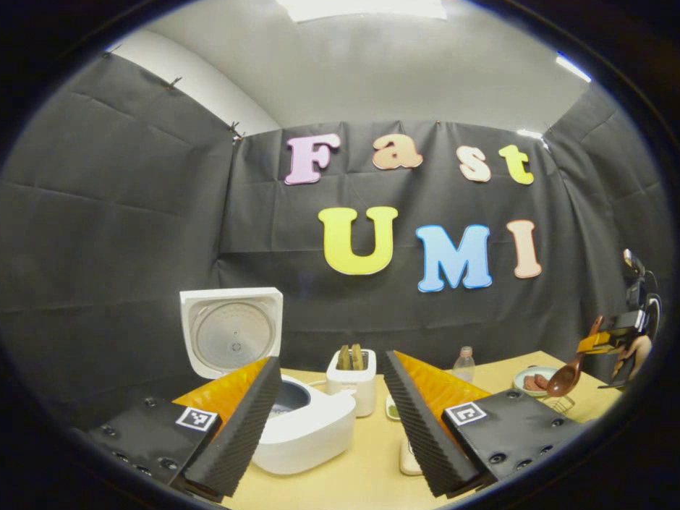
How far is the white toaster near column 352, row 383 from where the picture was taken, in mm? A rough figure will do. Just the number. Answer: 506
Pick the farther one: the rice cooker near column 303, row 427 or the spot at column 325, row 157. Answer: spot at column 325, row 157
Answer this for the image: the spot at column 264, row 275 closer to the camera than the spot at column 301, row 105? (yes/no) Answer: Yes.
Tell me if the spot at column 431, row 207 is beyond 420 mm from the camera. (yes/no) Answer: Yes.
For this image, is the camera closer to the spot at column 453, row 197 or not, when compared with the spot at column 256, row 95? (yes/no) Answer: Yes.
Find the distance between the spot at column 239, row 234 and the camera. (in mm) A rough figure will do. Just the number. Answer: 1101
